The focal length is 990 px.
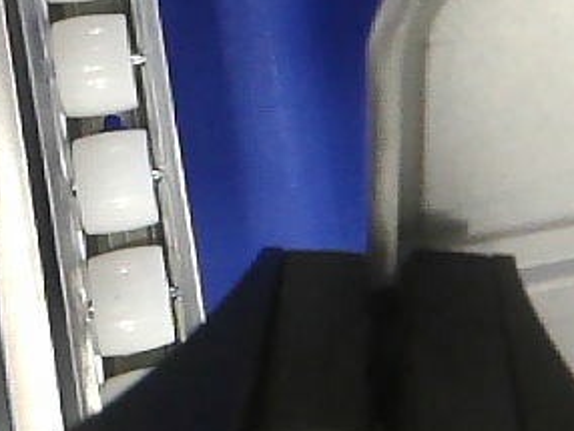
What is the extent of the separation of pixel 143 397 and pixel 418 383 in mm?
24

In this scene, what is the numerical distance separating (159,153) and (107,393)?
0.231 ft

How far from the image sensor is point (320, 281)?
0.368ft

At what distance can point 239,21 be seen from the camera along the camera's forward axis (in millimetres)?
840

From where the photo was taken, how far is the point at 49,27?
0.290 m

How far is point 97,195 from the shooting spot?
11.47 inches

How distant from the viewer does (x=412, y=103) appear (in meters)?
0.125

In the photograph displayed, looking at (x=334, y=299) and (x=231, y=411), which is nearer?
(x=231, y=411)

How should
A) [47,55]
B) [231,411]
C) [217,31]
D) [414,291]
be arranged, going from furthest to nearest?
[217,31]
[47,55]
[414,291]
[231,411]

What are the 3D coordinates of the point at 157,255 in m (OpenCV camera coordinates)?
(-0.037, 0.011, 0.295)

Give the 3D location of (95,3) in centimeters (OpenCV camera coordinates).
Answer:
(-5.6, -6.3, 29.2)

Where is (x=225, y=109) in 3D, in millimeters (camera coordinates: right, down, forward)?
(-51, -89, 831)

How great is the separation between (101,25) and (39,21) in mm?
17

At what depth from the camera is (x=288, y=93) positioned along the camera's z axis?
0.841 metres

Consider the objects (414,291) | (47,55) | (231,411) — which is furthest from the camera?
(47,55)

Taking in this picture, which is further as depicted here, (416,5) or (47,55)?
(47,55)

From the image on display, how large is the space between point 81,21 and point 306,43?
56.8 centimetres

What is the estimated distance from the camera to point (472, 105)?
13.1cm

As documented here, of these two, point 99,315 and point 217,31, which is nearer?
point 99,315

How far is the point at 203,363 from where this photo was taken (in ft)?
0.311

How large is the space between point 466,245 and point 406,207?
0.046 ft

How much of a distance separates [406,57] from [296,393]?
0.048m

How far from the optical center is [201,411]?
0.280 ft
